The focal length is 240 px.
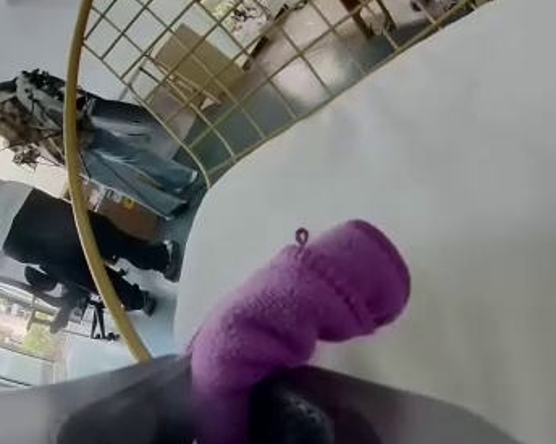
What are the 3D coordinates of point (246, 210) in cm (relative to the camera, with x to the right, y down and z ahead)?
(-2.7, -1.0, 21.0)

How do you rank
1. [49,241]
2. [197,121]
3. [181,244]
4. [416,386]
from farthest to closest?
[197,121] → [181,244] → [49,241] → [416,386]

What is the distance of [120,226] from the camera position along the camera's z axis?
1564 millimetres

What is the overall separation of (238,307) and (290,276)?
0.020 meters

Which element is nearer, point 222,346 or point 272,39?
point 222,346

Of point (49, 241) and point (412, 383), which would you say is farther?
point (49, 241)

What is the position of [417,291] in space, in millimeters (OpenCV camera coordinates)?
(70, 33, 115)

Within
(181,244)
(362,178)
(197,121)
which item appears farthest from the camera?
(197,121)

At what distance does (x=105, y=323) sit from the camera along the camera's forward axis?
1.541m

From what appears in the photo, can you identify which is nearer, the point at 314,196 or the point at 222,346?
the point at 222,346

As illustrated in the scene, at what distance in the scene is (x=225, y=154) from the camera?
56.90 inches

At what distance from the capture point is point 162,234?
5.085 feet

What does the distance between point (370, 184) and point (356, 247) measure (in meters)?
0.092

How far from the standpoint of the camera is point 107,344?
4.866 feet

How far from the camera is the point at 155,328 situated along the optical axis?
1.148m

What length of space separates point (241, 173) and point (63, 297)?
172.8 centimetres

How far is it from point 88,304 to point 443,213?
215.3cm

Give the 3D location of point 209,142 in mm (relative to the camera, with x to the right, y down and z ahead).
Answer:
(-486, -589, 1715)

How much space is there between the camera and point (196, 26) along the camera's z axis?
2.267m

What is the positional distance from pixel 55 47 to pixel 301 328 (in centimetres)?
293.4

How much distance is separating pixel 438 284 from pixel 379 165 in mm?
86

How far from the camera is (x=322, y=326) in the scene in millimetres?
77

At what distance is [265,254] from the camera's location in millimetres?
179
